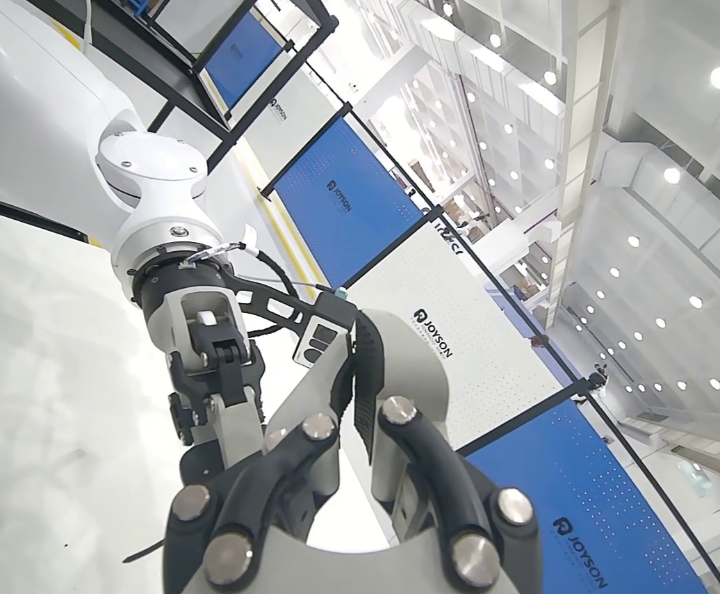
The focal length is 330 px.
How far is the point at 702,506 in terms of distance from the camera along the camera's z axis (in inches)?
138.82

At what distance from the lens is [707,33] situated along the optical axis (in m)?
2.15

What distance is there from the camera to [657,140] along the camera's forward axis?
10.478ft

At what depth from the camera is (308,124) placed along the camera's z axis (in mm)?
2254

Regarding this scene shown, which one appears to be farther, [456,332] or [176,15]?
[176,15]

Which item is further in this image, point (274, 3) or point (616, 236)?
point (616, 236)

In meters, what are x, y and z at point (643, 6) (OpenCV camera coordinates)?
(2.253, -2.315, 2.448)

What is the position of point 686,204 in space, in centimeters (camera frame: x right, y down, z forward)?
(316.2, -89.7, 308.7)

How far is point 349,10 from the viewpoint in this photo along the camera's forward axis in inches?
165.56

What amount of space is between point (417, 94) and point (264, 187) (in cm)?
431.3

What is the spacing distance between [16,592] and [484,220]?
6.19 meters

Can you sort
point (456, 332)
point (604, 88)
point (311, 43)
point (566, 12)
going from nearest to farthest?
point (311, 43), point (456, 332), point (566, 12), point (604, 88)

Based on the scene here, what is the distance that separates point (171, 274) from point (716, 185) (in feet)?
14.41

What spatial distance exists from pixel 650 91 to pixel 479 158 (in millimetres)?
2720

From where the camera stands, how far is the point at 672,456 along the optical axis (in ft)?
14.54

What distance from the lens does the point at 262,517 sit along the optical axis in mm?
63

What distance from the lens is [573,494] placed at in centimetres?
136.4

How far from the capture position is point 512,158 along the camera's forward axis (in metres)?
4.88

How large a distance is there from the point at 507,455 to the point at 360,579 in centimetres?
171.4

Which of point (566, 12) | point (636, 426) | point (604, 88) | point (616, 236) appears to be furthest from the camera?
point (636, 426)

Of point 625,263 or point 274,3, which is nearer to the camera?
point 274,3

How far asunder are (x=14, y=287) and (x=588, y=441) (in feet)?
5.79

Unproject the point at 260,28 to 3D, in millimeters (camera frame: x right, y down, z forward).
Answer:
(-687, -1841, 2287)
